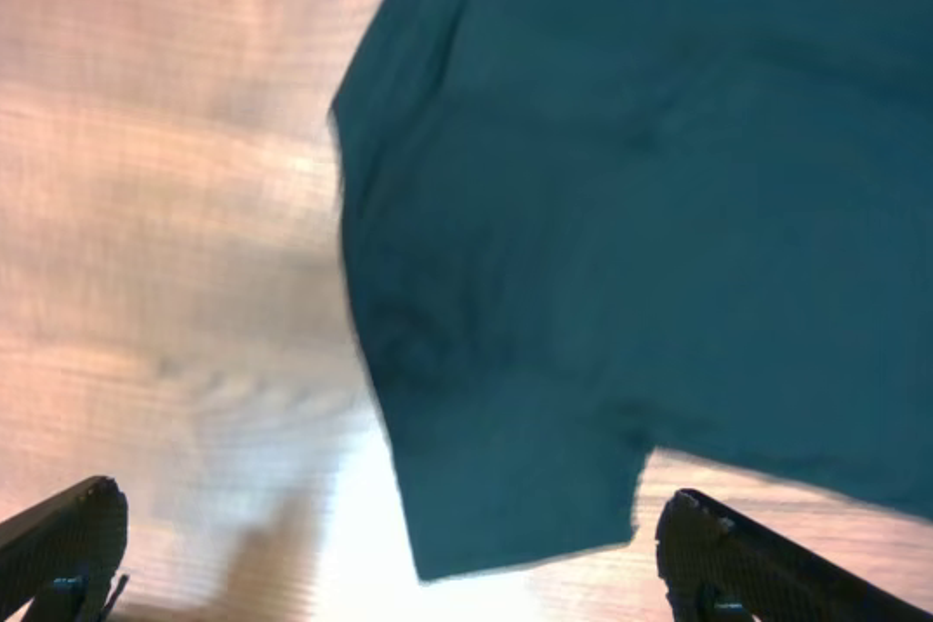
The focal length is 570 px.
I need to know whether the garment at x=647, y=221 is less than 10 cm from the hand's fingertips. Answer yes or no.
No

